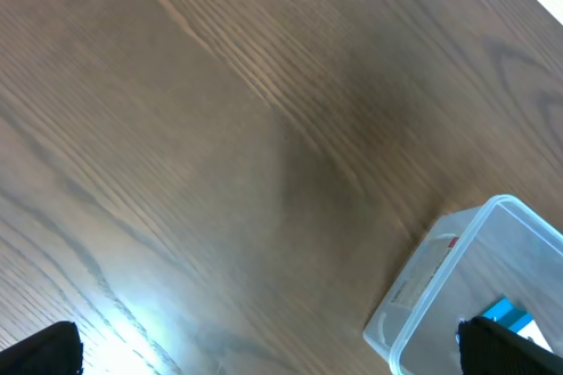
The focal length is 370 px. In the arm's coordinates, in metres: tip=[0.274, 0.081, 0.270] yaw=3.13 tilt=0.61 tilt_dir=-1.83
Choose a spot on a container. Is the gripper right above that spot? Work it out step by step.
Container: at (491, 255)
Going straight down, the gripper lands at: (232, 275)
Gap right in the image ~ 0.289 m
Gap up in the image ~ 0.023 m
Image right, in the arm's axes = (cos(yaw), sin(yaw)) = (cos(3.13), sin(3.13)) = (-1.000, 0.012)
Image up, in the arm's axes = (-sin(yaw), cos(yaw)) = (-0.012, -1.000)
Move = gap right * image right + gap up * image up = 0.289 * (-1.000, 0.012) + 0.023 * (-0.012, -1.000) = (-0.289, -0.020) m
Goal = tip + move = (0.274, 0.081) + (-0.289, -0.020) = (-0.015, 0.061) m
Distance to move = sqrt((-0.289)**2 + (-0.020)**2) = 0.290 m
Lined up (within 0.02 m)? 0.290 >= 0.02, so no
